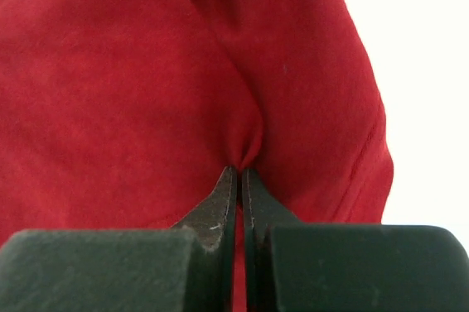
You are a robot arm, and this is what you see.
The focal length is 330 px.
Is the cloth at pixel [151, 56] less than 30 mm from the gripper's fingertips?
No.
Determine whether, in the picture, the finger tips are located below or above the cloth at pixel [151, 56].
Below.
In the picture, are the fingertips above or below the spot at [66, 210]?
Above.
